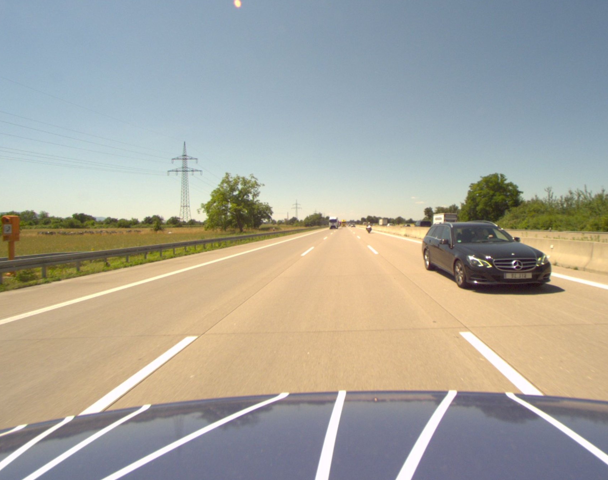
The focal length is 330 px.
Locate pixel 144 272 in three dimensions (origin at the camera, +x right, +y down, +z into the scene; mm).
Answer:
(-6006, 1234, 13433)

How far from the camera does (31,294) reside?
9.79 m

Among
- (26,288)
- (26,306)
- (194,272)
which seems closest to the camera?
(26,306)

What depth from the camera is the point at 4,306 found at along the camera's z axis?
8.46 metres

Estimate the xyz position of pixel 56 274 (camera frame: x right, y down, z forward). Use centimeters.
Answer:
(-866, 120, 1280)

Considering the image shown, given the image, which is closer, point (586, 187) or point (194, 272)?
point (194, 272)

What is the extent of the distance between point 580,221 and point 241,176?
5587 cm

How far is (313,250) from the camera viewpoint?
20955 millimetres

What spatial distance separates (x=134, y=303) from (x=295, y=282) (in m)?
3.90

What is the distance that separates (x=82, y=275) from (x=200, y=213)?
56873 millimetres

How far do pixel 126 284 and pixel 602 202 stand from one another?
53.9m

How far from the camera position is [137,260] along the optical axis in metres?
17.4

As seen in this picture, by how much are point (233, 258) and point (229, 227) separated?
204 ft

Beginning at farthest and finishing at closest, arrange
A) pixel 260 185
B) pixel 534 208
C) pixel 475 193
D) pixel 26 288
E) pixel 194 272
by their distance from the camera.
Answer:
pixel 475 193
pixel 260 185
pixel 534 208
pixel 194 272
pixel 26 288

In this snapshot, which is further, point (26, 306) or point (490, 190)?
point (490, 190)

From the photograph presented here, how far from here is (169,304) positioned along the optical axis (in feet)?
24.9

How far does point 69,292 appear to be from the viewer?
9930 millimetres

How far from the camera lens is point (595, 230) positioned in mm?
36263

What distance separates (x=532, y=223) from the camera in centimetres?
4977

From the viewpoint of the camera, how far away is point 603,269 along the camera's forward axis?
7677 mm

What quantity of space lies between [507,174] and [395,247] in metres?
64.1

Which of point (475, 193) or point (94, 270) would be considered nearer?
point (94, 270)

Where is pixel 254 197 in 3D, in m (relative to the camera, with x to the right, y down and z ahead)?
(-9.48, -8.72, 67.37)
